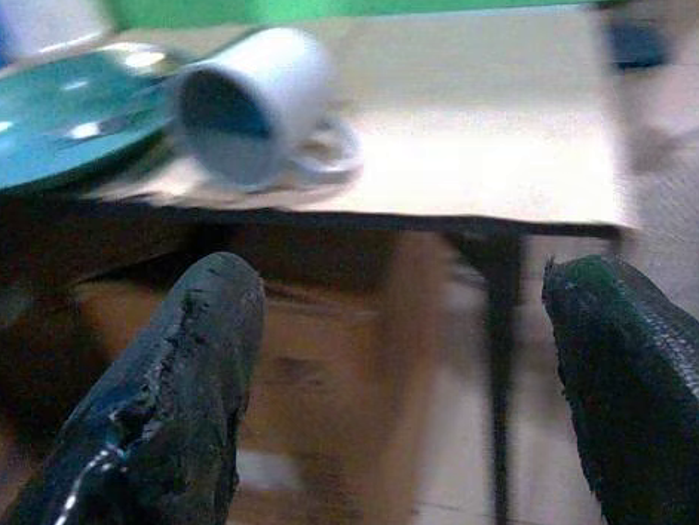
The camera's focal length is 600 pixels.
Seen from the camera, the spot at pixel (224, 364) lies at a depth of 83 millimeters.
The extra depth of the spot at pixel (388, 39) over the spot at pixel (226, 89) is 187 millimeters.
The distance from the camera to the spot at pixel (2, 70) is 649 millimeters.
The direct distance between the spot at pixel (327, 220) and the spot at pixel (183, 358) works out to 289 millimeters.
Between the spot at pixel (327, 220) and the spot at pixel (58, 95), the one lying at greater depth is the spot at pixel (58, 95).
